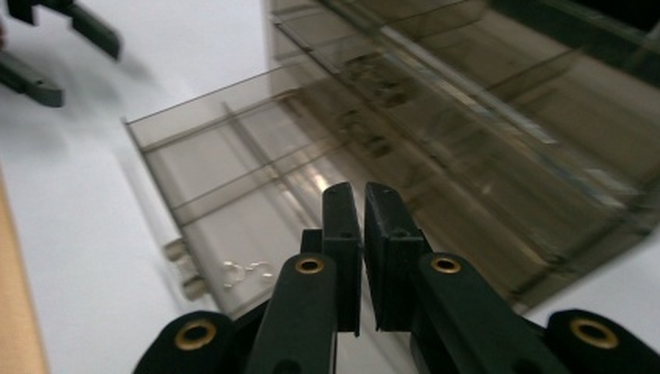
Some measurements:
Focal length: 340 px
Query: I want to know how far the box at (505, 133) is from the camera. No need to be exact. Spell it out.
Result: one hundred nineteen millimetres
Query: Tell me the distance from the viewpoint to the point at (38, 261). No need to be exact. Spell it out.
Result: one hundred eighty-seven millimetres
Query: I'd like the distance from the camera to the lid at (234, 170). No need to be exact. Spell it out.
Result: two hundred thirty-five millimetres
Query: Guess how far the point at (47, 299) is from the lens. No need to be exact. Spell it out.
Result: one hundred seventy-four millimetres
